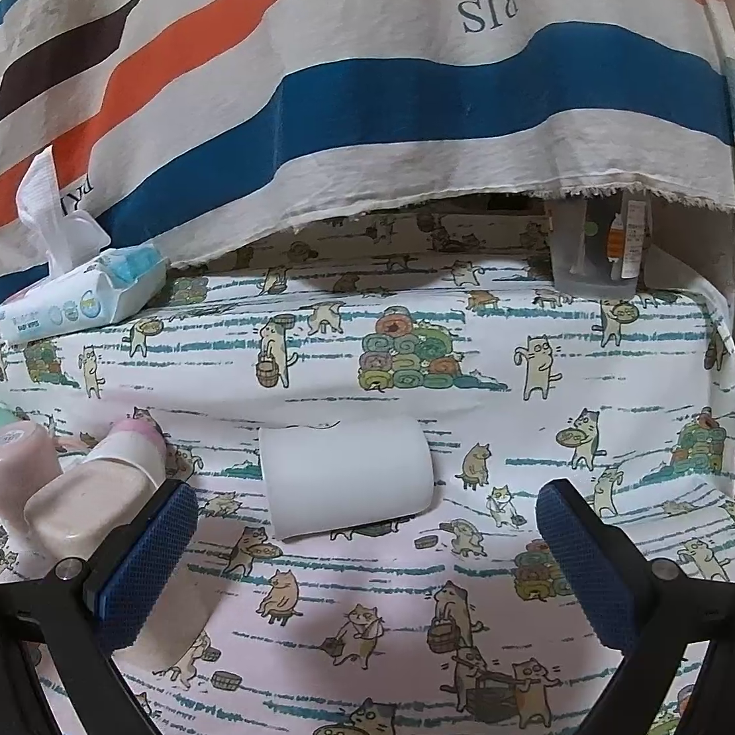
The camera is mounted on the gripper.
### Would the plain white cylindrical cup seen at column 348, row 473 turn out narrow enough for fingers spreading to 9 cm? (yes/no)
yes

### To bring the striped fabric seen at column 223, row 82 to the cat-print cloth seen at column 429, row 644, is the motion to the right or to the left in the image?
right

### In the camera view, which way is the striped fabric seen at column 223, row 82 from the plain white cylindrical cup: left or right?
left

